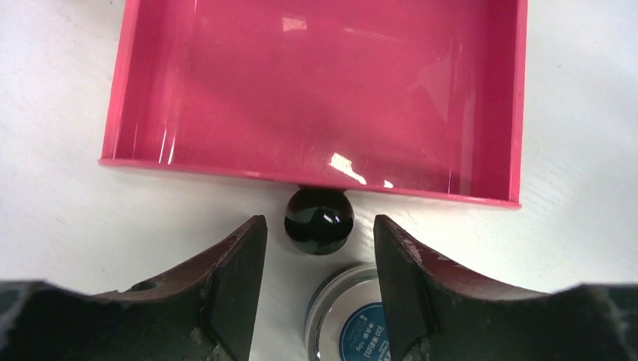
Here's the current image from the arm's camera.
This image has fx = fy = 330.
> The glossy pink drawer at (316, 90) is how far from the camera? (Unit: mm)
roughly 172 mm
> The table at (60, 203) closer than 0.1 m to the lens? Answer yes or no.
no
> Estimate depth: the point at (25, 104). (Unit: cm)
roughly 15 cm
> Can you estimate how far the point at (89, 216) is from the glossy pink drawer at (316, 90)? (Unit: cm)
roughly 13 cm
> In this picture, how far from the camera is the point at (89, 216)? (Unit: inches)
roughly 6 in
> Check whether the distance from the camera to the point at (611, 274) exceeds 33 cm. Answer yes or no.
no
